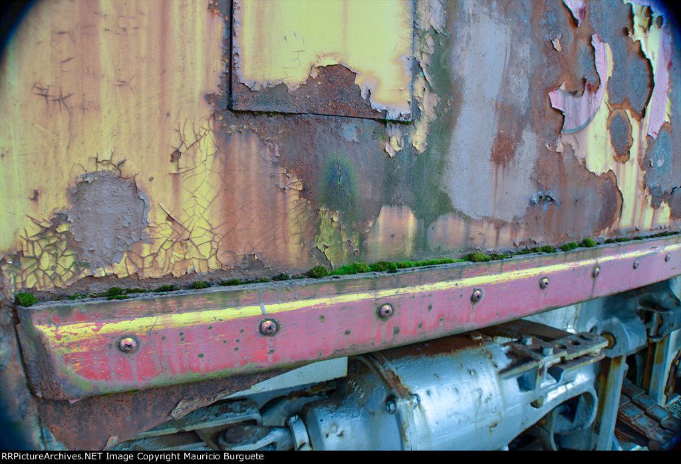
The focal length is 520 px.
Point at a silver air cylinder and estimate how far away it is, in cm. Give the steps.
Pixel: (454, 394)
Edge pixels: (303, 416), (593, 373)
Size in pixels = sqrt((593 - 303)**2 + (416 - 373)**2) = 293 px
Real size ~ 60.0 cm
Depth = focal length * real size / size in pixels = 520 * 60.0 / 293 = 106.5 cm
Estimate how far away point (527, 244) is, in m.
1.056
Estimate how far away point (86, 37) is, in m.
0.642
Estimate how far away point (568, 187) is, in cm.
110.4
